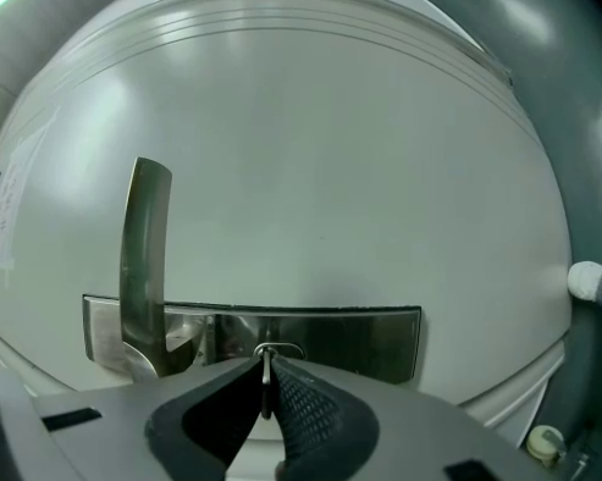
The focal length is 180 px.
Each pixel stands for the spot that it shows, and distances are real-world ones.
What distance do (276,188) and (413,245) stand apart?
0.132 meters

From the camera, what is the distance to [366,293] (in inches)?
5.72

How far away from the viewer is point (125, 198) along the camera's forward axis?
5.25 inches

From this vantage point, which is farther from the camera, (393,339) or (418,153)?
(418,153)

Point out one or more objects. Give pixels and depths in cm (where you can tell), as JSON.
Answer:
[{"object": "lock", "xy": [269, 352]}, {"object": "key", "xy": [268, 381], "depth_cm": 8.5}, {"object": "handle", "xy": [143, 269], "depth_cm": 7.0}]

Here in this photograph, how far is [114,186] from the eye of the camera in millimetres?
134

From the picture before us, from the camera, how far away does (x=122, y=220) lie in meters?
0.129

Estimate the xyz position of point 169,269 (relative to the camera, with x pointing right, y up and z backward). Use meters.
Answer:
(-0.108, -0.021, -0.127)

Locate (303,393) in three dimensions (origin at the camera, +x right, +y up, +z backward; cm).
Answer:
(0.3, -6.4, -6.3)

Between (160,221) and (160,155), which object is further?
(160,155)

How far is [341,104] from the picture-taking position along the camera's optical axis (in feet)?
0.625

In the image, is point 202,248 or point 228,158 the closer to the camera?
point 202,248

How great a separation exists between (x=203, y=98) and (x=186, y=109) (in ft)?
0.078

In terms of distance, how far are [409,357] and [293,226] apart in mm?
153

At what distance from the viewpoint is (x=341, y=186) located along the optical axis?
16.4 cm

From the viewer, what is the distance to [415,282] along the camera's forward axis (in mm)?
155

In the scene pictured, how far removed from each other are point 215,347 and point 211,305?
0.032 meters

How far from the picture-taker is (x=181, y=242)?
133mm
